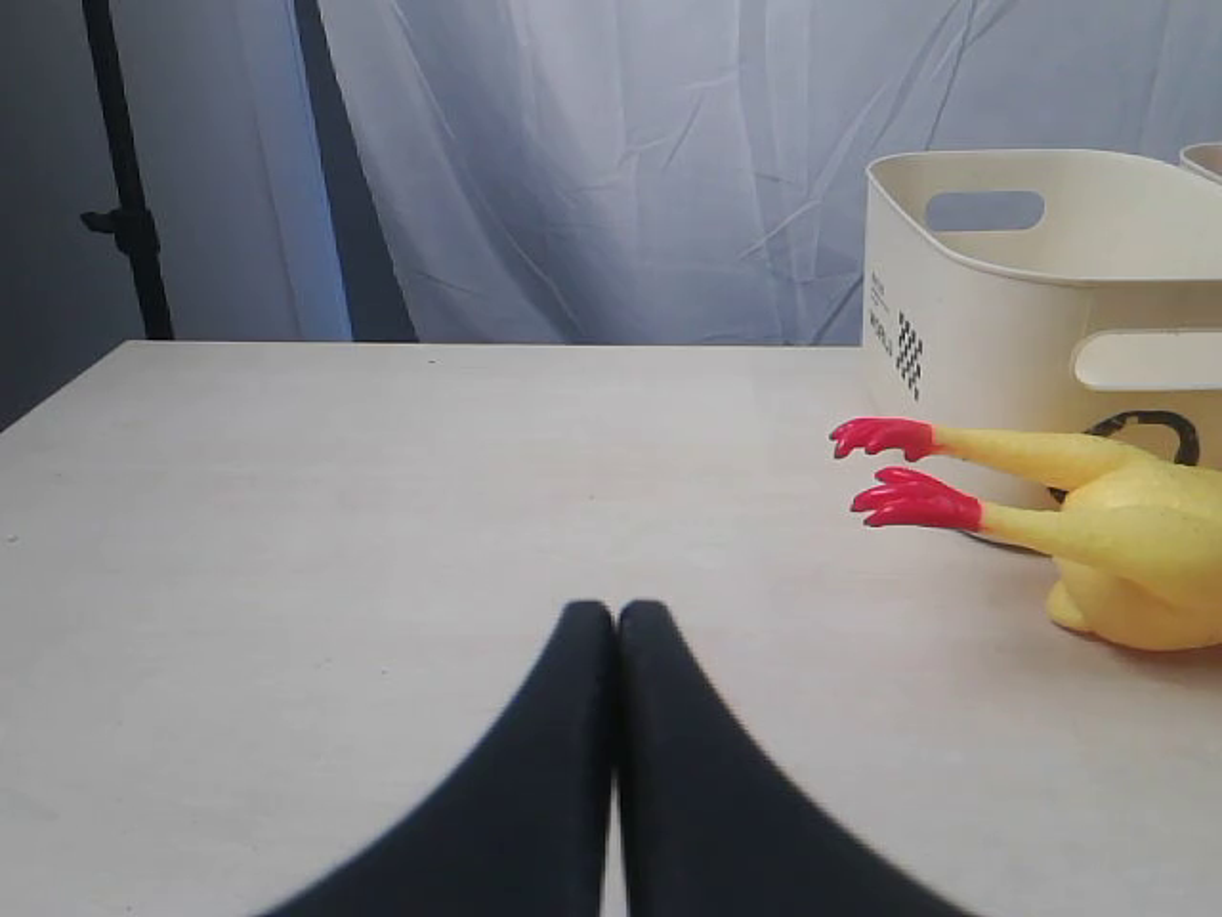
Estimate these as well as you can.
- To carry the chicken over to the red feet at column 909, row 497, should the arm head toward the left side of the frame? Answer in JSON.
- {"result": "yes"}
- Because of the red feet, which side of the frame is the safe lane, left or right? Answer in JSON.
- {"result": "left"}
